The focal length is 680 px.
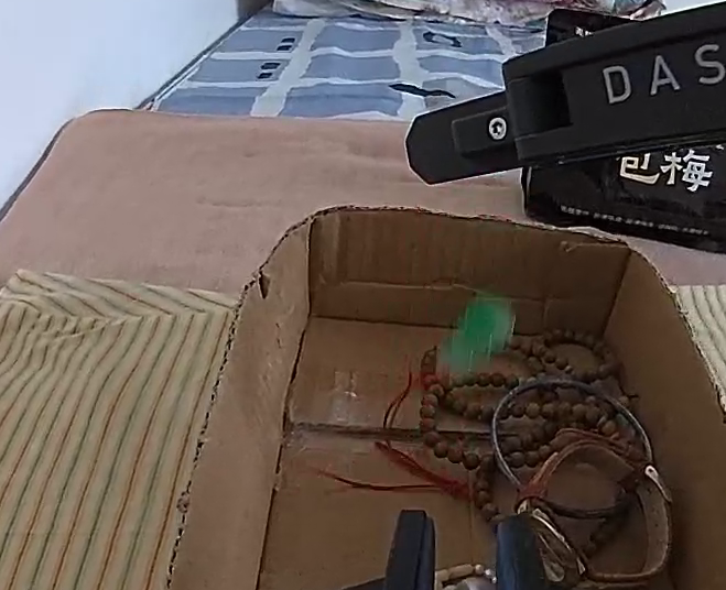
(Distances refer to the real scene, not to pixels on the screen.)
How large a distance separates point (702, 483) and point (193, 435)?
0.21 m

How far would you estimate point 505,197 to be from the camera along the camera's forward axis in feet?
1.62

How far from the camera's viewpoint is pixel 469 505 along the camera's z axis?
0.25 meters

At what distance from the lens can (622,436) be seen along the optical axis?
0.883 feet

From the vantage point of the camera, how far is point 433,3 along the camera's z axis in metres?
1.11

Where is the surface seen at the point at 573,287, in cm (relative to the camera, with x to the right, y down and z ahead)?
(10.4, -0.5, 32.6)

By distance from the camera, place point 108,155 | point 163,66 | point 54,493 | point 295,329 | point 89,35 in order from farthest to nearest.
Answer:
point 163,66
point 89,35
point 108,155
point 295,329
point 54,493

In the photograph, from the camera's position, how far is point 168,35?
31.97 inches

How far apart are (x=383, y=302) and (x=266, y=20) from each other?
3.052 ft

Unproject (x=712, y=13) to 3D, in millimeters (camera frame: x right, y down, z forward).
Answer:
(47, -41, 80)

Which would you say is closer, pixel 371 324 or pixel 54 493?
pixel 54 493

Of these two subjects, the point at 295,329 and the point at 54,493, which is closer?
the point at 54,493

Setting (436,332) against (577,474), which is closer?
(577,474)

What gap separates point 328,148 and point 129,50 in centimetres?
31.4

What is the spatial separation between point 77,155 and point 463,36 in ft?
2.36

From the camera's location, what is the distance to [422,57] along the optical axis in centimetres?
88.1

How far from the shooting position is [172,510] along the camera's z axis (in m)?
0.25

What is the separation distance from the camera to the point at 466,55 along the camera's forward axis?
889 mm

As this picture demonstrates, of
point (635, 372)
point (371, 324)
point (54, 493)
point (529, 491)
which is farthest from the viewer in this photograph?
point (371, 324)

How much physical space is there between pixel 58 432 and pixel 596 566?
0.758 feet

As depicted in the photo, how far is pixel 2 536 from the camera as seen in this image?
23.1cm

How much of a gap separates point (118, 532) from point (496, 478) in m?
0.15

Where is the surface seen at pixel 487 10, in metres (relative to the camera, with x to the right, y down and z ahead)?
(0.205, -0.509, 1.118)
